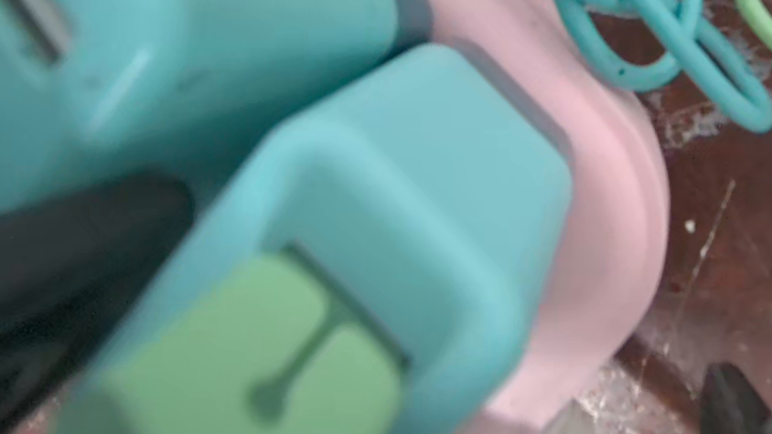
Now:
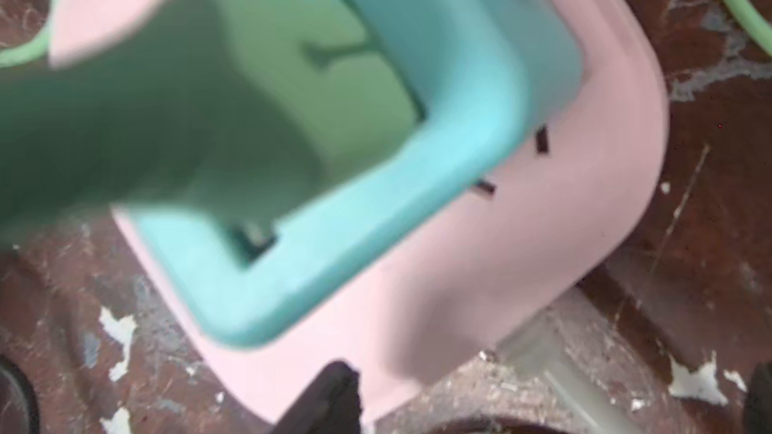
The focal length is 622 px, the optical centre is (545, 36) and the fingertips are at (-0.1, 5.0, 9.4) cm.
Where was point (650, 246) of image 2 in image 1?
[677, 287]
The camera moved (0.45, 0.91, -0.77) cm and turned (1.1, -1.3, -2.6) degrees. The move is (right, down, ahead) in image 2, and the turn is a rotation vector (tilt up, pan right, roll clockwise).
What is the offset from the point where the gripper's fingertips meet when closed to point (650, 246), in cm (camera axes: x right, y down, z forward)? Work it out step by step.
In image 1: (677, 287)
Lens distortion: small
Without the rotation = (677, 287) rotated by (-1.1, 1.3, 2.6) degrees = (681, 308)
Parallax in y = 308 - 246 = 62 px
Pixels from centre = 308 - 36 = 272 px
Depth = (focal length * move down - pixels from centre * move ahead) / parallax = (622 * 0.91 - 272 * (-0.77)) / 62 = (566.02 - (-209.44)) / 62 = 775.46 / 62 = 12.5 cm
Right of the camera: about 2.1 cm
Down from the camera: about 4.0 cm
From the fingertips = (right, down, depth) - fingertips = (2.1, 4.0, 12.5) - (-0.1, 5.0, 9.4) = (2.2, -1.0, 3.1) cm
If I closed now, would that point be between the fingertips? no
